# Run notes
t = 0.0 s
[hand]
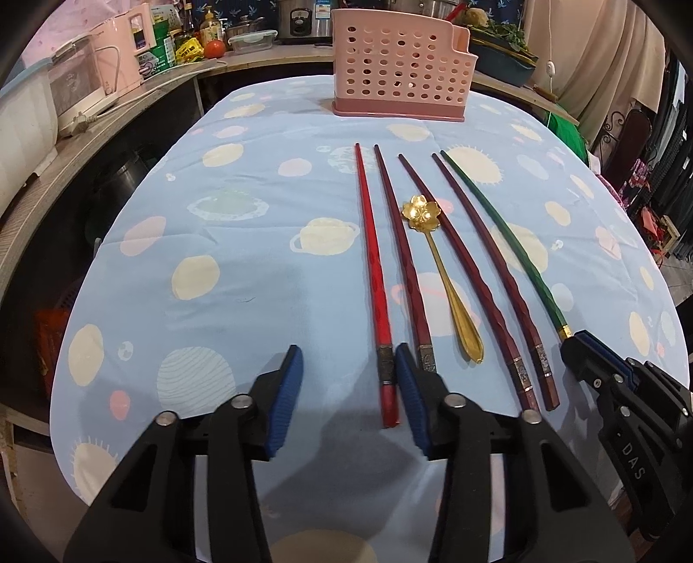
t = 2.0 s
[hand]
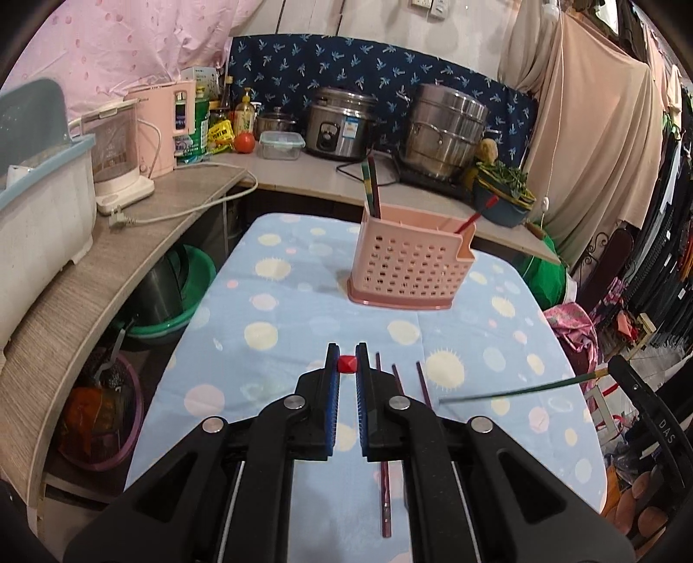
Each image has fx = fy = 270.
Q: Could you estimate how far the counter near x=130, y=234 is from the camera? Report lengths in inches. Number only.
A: 12.9
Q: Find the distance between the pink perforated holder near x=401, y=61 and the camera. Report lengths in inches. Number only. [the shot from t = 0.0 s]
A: 8.9
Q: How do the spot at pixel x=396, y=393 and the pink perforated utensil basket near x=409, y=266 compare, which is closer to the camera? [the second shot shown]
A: spot at pixel x=396, y=393
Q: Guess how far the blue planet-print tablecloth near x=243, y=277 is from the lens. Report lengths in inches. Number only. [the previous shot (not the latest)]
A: 5.9
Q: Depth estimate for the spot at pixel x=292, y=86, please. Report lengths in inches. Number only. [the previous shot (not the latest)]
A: 14.8
